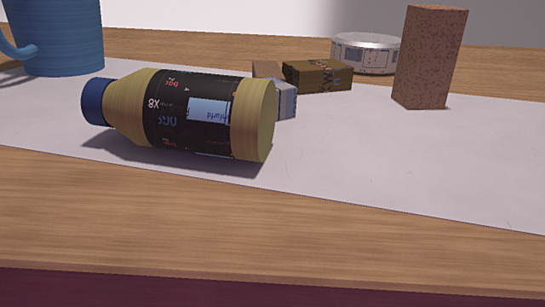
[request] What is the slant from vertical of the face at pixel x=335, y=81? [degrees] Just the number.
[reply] 0
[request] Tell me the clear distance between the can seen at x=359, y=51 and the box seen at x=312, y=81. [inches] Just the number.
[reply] 1.5
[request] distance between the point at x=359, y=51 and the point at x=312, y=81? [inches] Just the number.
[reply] 3.8
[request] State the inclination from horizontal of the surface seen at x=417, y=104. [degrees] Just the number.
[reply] 89
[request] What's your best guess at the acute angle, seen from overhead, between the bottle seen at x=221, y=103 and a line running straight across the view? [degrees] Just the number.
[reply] 12
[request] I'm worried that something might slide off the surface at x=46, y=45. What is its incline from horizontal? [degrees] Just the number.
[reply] 86
